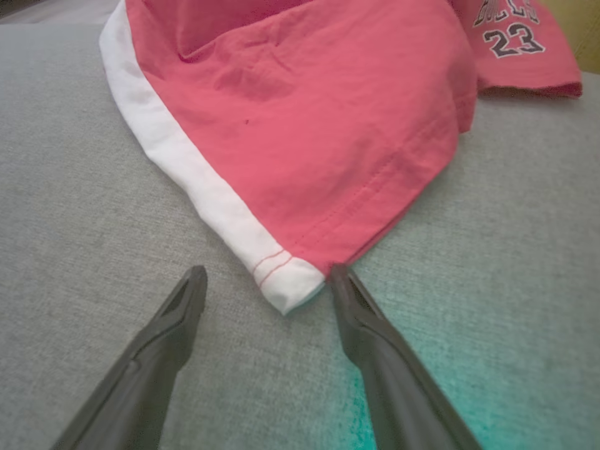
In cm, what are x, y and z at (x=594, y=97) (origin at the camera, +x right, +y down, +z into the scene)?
(19.5, -8.4, 22.3)

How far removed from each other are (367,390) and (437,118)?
114mm

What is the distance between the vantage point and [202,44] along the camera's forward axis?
210mm

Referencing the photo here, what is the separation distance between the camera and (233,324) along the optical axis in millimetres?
99

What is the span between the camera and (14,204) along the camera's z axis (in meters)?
0.13

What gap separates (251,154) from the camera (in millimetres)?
143

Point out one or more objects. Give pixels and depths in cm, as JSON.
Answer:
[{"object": "garment", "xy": [313, 113], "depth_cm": 15.5}]

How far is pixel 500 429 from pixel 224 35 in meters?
0.23

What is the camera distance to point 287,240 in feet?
0.37

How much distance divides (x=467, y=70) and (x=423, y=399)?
0.493 feet

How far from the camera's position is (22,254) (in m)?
0.11

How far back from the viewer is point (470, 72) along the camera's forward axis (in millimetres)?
156

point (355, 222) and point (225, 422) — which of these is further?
point (355, 222)

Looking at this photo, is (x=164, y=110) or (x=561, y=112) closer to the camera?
(x=164, y=110)

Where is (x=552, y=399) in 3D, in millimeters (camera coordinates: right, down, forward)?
(74, 51, 92)

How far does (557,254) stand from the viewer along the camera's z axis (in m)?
0.12

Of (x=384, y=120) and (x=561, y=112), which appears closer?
(x=384, y=120)

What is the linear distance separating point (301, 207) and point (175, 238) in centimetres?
5.2
